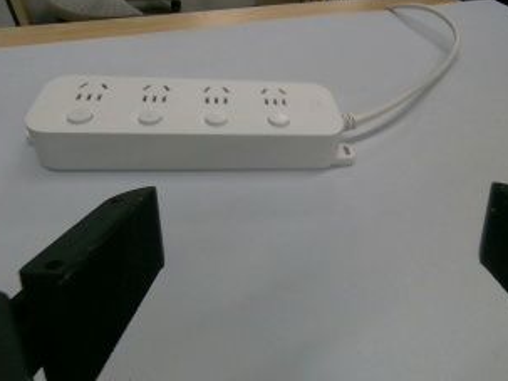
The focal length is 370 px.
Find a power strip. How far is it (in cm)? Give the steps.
Location: (109, 123)
Endpoints: (25, 122), (342, 122)
Size in the image = 342 - 25 = 317 px
Actual size ≈ 19.9 cm
Depth = focal length × actual size / size in the image = 370 × 19.9 / 317 = 23.2 cm
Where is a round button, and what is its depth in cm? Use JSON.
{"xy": [79, 116], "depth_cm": 22.2}
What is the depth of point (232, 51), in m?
0.379
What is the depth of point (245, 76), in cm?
34.7
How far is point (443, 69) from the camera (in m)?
0.388
